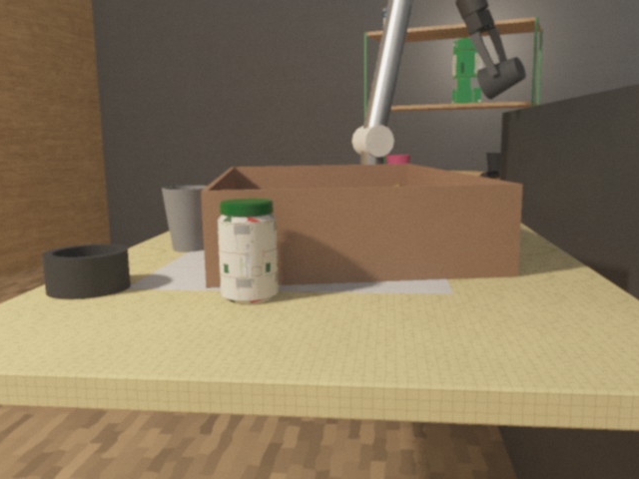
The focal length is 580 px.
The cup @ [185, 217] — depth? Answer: About 93.6 centimeters from the camera.
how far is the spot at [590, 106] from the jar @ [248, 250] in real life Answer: 71.1 centimeters or so.
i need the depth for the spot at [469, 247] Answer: That's 74.2 centimeters.
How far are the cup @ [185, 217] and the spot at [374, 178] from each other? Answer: roughly 51.9 centimeters
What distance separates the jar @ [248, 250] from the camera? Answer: That's 63.4 centimeters.
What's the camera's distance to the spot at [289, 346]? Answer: Estimated at 51.6 centimeters.
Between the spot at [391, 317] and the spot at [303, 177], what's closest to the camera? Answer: Looks like the spot at [391, 317].
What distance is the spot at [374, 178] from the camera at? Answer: 131.5 centimeters, roughly.
